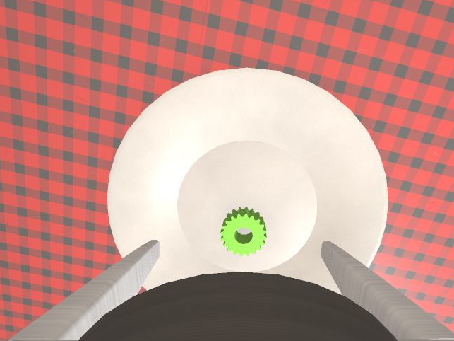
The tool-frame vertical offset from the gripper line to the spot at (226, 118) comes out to 2.6 inches up.
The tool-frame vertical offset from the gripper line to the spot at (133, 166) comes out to 1.4 inches up.
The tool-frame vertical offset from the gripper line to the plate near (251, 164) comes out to 1.4 inches up.
